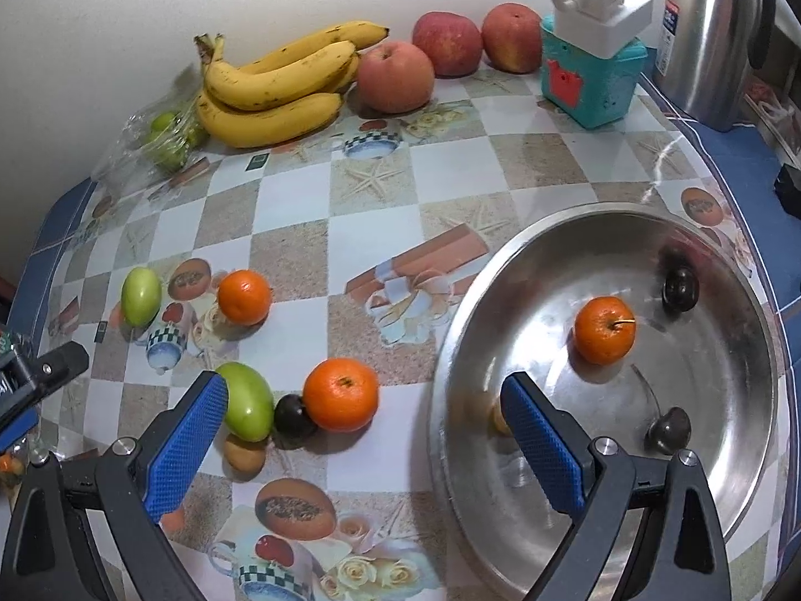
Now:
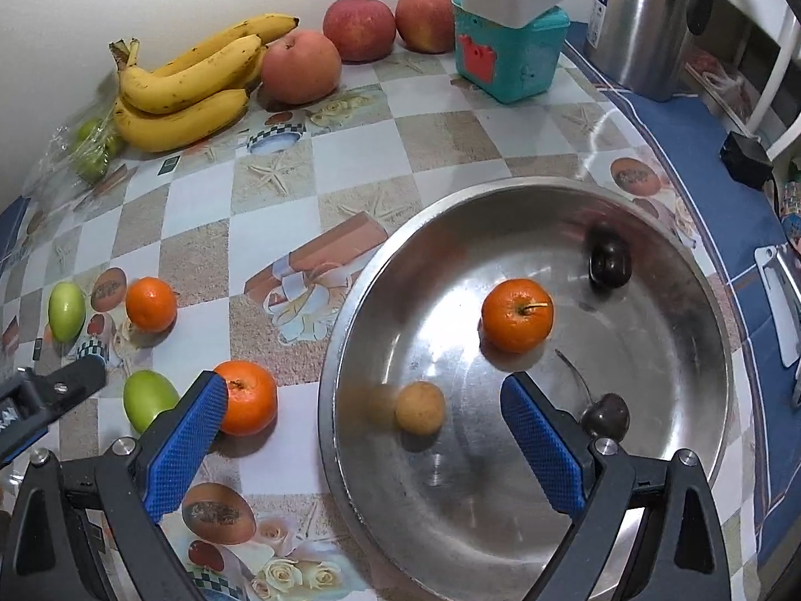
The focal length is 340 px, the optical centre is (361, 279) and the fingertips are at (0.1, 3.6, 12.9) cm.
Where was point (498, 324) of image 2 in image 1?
[590, 337]
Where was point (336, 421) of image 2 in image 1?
[445, 421]
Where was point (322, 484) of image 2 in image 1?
[414, 483]
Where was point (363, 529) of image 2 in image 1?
[458, 526]
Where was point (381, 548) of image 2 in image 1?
[471, 544]
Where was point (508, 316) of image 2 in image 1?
[599, 330]
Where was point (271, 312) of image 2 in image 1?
[372, 314]
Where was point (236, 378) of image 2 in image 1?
[344, 375]
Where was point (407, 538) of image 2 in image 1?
[493, 536]
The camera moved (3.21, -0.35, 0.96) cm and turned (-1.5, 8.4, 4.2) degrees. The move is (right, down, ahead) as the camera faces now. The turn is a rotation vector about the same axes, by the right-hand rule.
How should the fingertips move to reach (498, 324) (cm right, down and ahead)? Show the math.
Match in image 1: (590, 337)
Lens distortion: too large to triangulate
Depth by eye ≈ 15.0 cm
Right of the camera ≈ 6.4 cm
Down from the camera ≈ 2.1 cm
Offset = (right, down, depth) - fingertips = (6.4, 2.1, 15.0) - (0.1, 3.6, 12.9) = (6.3, -1.5, 2.1) cm
Would the fingertips close on that exact spot? no
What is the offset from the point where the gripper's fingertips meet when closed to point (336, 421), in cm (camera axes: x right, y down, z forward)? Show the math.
Match in image 1: (445, 421)
Lens distortion: too large to triangulate
Depth by eye ≈ 13.8 cm
Right of the camera ≈ -1.1 cm
Down from the camera ≈ 6.2 cm
Offset = (right, down, depth) - fingertips = (-1.1, 6.2, 13.8) - (0.1, 3.6, 12.9) = (-1.2, 2.6, 0.9) cm
Would the fingertips close on that exact spot? no
